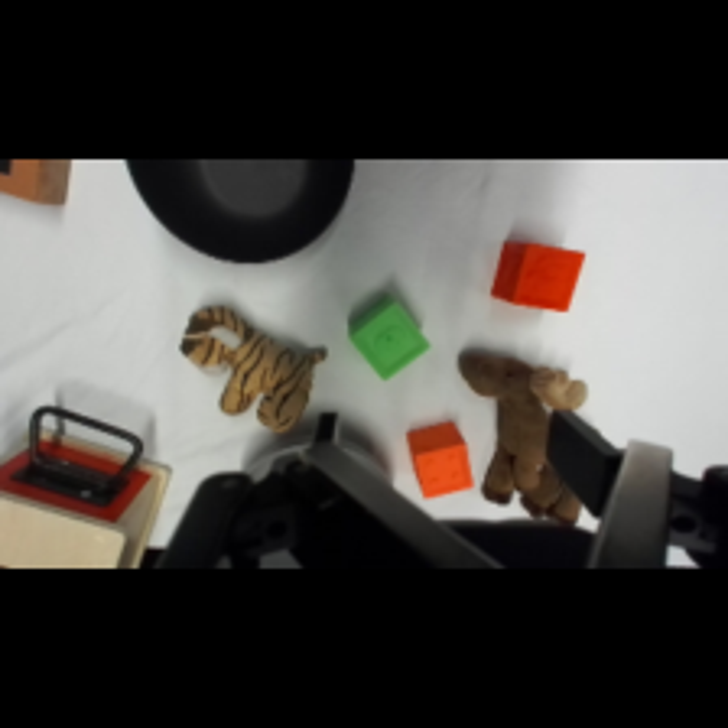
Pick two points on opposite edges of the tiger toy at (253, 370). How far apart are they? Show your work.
True size ≈ 12.1 cm
Edges: (184, 339), (308, 396)
Apparent size = √((308 - 184)² + (396 - 339)²) = 136 px
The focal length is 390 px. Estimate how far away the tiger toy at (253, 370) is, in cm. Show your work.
Distance = focal length · true size / apparent size = 390 · 12.1 / 136 = 34.7 cm
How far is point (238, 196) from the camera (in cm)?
35.9
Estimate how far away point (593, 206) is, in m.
0.39
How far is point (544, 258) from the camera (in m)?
0.35
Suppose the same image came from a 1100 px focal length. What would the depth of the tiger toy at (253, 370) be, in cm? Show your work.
Distance = focal length · true size / apparent size = 1100 · 12.1 / 136 = 97.9 cm
